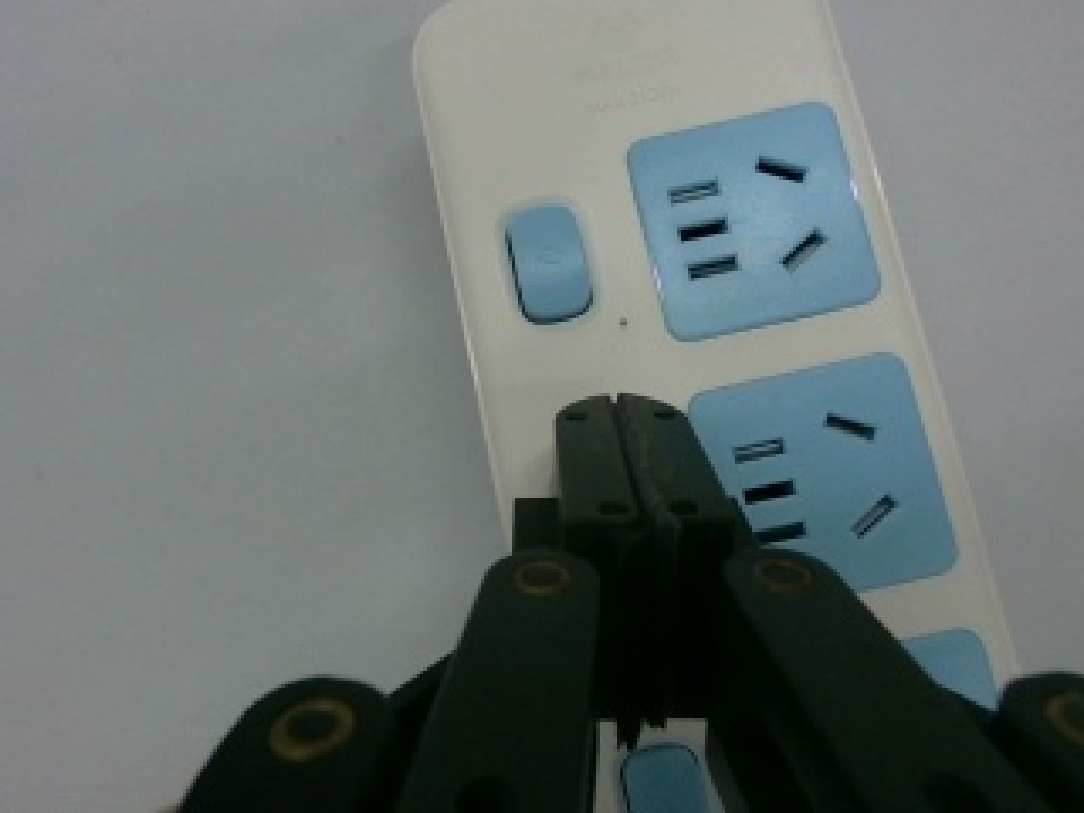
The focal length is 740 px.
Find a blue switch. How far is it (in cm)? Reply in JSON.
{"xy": [550, 262], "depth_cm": 11.5}
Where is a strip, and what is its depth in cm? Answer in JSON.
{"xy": [584, 103], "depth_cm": 12.0}
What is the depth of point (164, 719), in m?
0.139
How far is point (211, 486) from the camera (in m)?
0.144
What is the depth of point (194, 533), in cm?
14.3
